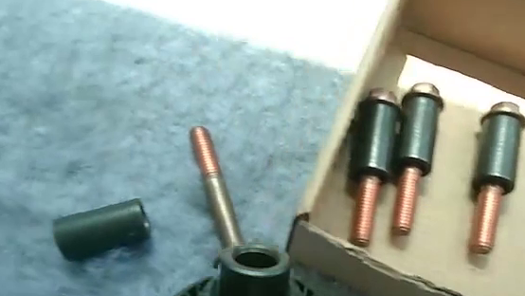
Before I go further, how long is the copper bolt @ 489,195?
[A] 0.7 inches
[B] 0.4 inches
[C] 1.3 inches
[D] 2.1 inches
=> C
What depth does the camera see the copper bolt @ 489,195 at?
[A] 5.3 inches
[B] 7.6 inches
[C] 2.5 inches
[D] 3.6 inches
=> B
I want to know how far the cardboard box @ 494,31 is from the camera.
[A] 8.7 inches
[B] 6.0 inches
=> A
